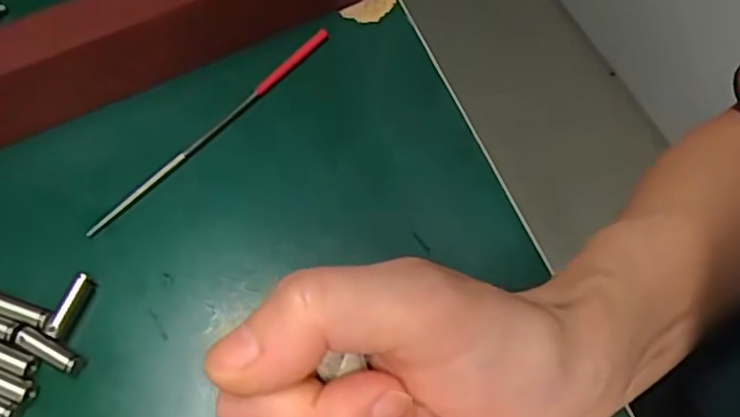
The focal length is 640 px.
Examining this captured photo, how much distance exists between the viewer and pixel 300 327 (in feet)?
0.43

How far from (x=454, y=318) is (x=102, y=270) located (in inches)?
6.39

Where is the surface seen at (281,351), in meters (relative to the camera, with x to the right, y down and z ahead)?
(-0.018, 0.029, 0.130)

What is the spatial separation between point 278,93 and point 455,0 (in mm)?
418

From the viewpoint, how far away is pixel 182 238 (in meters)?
0.25

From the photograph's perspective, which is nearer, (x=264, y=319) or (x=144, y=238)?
(x=264, y=319)

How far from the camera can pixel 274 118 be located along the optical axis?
0.28 meters

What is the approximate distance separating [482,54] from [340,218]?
49.2cm

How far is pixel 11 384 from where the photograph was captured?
22.2cm

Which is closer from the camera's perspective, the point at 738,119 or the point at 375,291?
the point at 375,291

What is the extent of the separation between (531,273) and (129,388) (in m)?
0.15

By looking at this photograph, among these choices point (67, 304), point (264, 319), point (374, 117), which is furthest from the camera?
point (374, 117)

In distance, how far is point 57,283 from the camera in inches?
9.65

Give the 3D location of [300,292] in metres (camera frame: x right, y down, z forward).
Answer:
(-0.014, 0.017, 0.132)

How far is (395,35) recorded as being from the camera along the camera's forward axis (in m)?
0.31

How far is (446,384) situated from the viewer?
14.2 centimetres

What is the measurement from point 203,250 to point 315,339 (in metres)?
0.13

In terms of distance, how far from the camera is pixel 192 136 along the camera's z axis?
0.28 m

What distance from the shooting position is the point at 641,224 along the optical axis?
22.1 cm

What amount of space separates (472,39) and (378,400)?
0.60 meters

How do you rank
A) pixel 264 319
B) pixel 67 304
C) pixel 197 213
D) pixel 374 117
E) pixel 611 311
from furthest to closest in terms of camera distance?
1. pixel 374 117
2. pixel 197 213
3. pixel 67 304
4. pixel 611 311
5. pixel 264 319

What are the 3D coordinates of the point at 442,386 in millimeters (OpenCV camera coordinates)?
(16, 40, 142)

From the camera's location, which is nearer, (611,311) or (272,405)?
(272,405)
